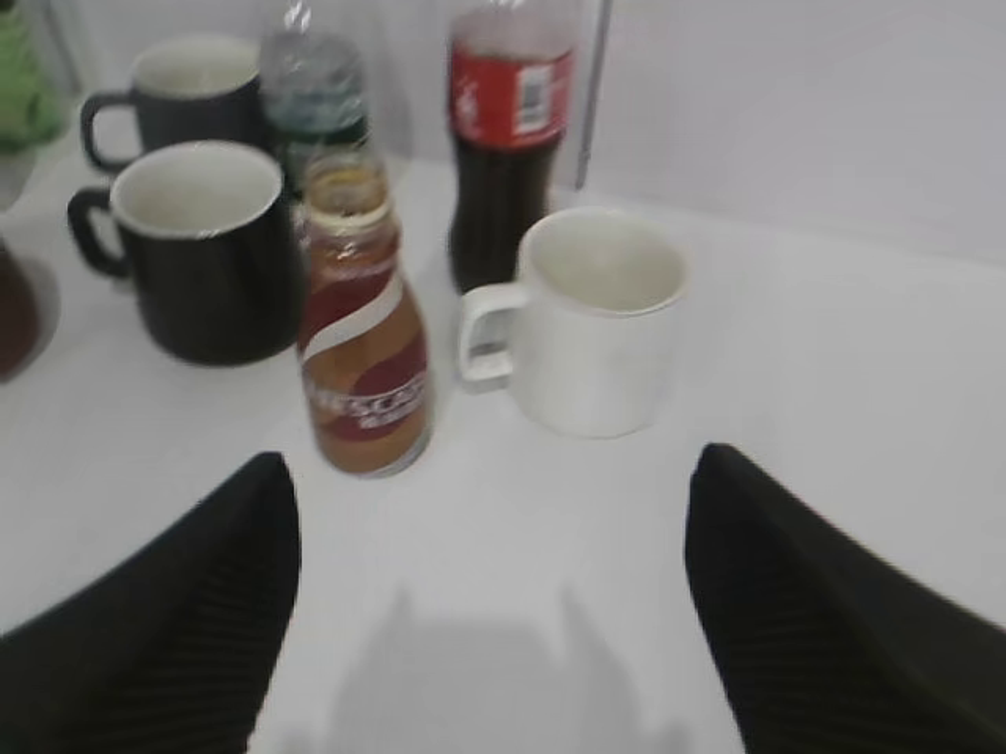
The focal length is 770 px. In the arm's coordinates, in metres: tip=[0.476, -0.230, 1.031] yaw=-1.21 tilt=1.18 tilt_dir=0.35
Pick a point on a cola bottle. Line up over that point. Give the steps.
Cola bottle: pixel (505, 134)
Where the gripper would land: below the picture
Gap right in the picture ≈ 0.011 m
Gap up in the picture ≈ 0.248 m
Picture right, in the arm's axes = (cos(yaw), sin(yaw)) = (cos(-1.21), sin(-1.21)) = (0.353, -0.936)
Picture up, in the arm's axes = (-sin(yaw), cos(yaw)) = (0.936, 0.353)
Move = gap right × picture right + gap up × picture up = 0.011 × (0.353, -0.936) + 0.248 × (0.936, 0.353) = (0.236, 0.077) m
Goal = tip + move = (0.476, -0.230) + (0.236, 0.077) = (0.712, -0.153) m
Distance to move = √(0.236² + 0.077²) = 0.248 m
Already lined up (within 0.02 m)? 0.248 ≥ 0.02, so no
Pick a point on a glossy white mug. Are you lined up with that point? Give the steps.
Glossy white mug: pixel (601, 322)
Where the gripper would land: below the picture
Gap right in the picture ≈ 0.049 m
Gap up in the picture ≈ 0.157 m
Picture right, in the arm's axes = (cos(yaw), sin(yaw)) = (cos(-1.21), sin(-1.21)) = (0.353, -0.936)
Picture up, in the arm's axes = (-sin(yaw), cos(yaw)) = (0.936, 0.353)
Move = gap right × picture right + gap up × picture up = 0.049 × (0.353, -0.936) + 0.157 × (0.936, 0.353) = (0.164, 0.010) m
Goal = tip + move = (0.476, -0.230) + (0.164, 0.010) = (0.640, -0.220) m
Distance to move = √(0.164² + 0.010²) = 0.164 m
Lined up (within 0.02 m)? 0.164 ≥ 0.02, so no
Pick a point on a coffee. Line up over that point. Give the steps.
Coffee: pixel (362, 338)
Where the gripper would land: below the picture
Gap right in the picture ≈ -0.043 m
Gap up in the picture ≈ 0.132 m
Picture right, in the arm's axes = (cos(yaw), sin(yaw)) = (cos(-1.21), sin(-1.21)) = (0.353, -0.936)
Picture up, in the arm's axes = (-sin(yaw), cos(yaw)) = (0.936, 0.353)
Move = gap right × picture right + gap up × picture up = -0.043 × (0.353, -0.936) + 0.132 × (0.936, 0.353) = (0.108, 0.087) m
Goal = tip + move = (0.476, -0.230) + (0.108, 0.087) = (0.584, -0.143) m
Distance to move = √(0.108² + 0.087²) = 0.139 m
Already lined up (within 0.02 m)? 0.139 ≥ 0.02, so no
